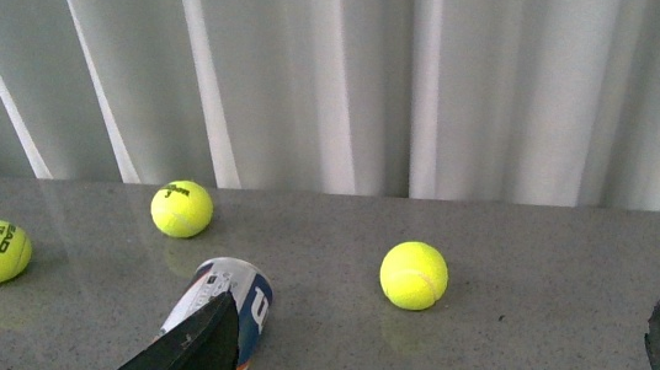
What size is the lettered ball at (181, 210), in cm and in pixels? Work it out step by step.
Real size ≈ 6.8 cm
Edges: (181, 181), (181, 237)
Apparent size = 237 - 181 = 56 px
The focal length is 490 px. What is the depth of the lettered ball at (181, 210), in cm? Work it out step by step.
Distance from the camera = focal length × real size / apparent size = 490 × 6.8 / 56 = 59.5 cm
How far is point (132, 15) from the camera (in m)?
0.61
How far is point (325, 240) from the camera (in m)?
0.61
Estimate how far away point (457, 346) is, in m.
0.46
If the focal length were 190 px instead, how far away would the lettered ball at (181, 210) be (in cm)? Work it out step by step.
Distance from the camera = focal length × real size / apparent size = 190 × 6.8 / 56 = 23.1 cm
